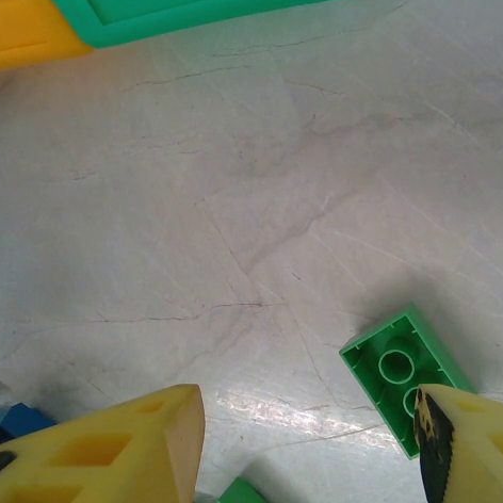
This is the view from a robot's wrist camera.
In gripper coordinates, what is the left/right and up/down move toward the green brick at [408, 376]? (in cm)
right by 3.8 centimeters, down by 3.8 centimeters

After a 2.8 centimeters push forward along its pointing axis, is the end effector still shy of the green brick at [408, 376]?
yep

